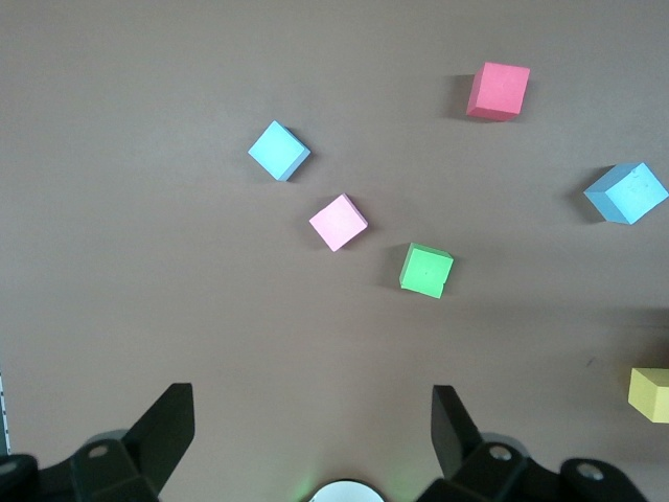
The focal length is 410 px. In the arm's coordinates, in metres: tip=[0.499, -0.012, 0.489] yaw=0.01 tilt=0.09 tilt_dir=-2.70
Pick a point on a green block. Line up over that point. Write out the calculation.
Green block: pixel (425, 269)
Going straight down, the gripper lands at: (358, 254)
Error right in the image: about 0.101 m
Error up in the image: about -0.015 m
Image right, in the arm's axes = (cos(yaw), sin(yaw)) = (cos(0.01), sin(0.01)) = (1.000, 0.010)
Image up, in the arm's axes = (-sin(yaw), cos(yaw)) = (-0.010, 1.000)
Move = error right * image right + error up * image up = 0.101 * (1.000, 0.010) + (-0.015) * (-0.010, 1.000) = (0.101, -0.014) m
Target = tip + move = (0.499, -0.012) + (0.101, -0.014) = (0.600, -0.026) m
Length of the move = sqrt(0.101^2 + (-0.014)^2) = 0.102 m
Lined up before moving (within 0.02 m)? 0.102 >= 0.02, so no
